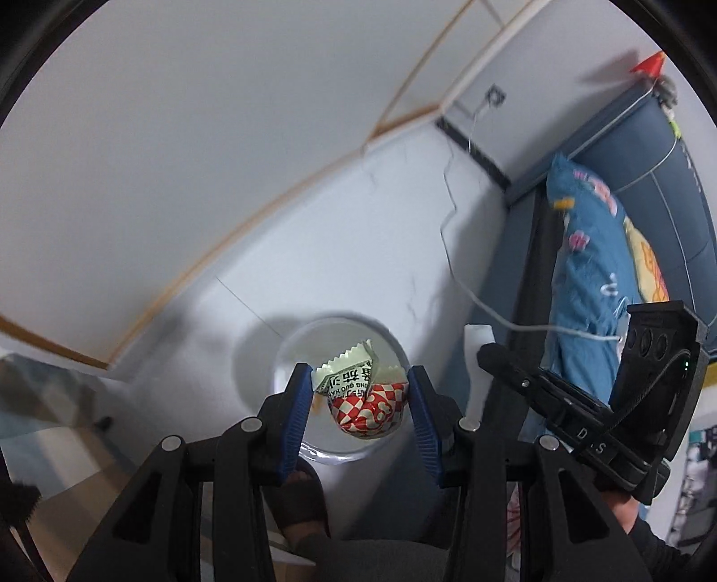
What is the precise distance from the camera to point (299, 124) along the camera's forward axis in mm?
321

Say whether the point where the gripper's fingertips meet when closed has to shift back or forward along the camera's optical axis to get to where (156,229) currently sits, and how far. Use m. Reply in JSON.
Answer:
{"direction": "forward", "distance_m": 0.107}

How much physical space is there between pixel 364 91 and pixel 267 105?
0.221 m

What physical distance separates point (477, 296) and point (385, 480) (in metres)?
0.597

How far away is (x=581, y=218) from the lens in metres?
0.479

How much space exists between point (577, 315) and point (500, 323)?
0.249 m

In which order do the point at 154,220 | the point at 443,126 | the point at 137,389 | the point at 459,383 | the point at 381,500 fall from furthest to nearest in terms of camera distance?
the point at 443,126 > the point at 459,383 > the point at 381,500 > the point at 137,389 > the point at 154,220

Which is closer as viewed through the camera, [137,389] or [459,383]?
[137,389]

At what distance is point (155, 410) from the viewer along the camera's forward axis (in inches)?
14.90

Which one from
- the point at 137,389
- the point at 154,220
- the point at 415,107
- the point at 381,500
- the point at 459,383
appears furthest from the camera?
the point at 415,107

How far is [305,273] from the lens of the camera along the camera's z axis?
23.42 inches

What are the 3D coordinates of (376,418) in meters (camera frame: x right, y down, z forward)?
(0.008, 0.047, 0.107)

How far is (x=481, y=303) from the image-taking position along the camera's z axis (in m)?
0.765

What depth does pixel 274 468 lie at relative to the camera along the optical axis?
62 millimetres

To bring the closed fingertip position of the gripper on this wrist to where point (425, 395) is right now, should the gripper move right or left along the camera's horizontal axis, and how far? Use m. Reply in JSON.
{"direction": "right", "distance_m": 0.025}

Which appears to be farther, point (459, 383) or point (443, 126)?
point (443, 126)

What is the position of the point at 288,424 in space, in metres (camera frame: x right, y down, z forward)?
(-0.021, 0.037, 0.078)

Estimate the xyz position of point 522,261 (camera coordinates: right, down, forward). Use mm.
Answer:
(500, -133, 726)

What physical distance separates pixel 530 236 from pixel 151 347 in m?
1.068

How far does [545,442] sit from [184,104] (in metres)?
0.288

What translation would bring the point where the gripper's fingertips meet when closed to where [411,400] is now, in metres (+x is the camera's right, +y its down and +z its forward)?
(0.023, 0.005, -0.021)

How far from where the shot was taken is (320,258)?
2.041ft

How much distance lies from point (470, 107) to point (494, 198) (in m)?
0.502

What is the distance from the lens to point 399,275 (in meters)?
0.705

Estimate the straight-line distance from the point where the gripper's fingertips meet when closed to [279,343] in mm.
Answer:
427

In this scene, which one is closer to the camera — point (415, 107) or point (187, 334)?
point (187, 334)

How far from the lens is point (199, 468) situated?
6.0 centimetres
